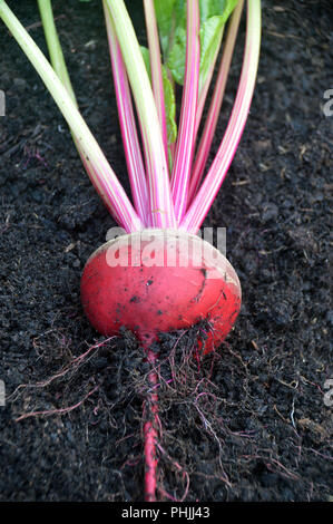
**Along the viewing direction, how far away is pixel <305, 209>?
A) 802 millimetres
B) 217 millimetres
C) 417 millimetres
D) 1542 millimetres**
C) 417 millimetres

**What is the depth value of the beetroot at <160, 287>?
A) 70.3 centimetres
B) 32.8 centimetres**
B) 32.8 centimetres

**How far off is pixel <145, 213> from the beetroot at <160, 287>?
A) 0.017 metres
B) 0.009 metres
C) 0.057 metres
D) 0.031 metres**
C) 0.057 metres

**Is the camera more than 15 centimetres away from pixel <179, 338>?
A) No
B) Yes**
B) Yes

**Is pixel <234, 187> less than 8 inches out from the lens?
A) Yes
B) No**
B) No

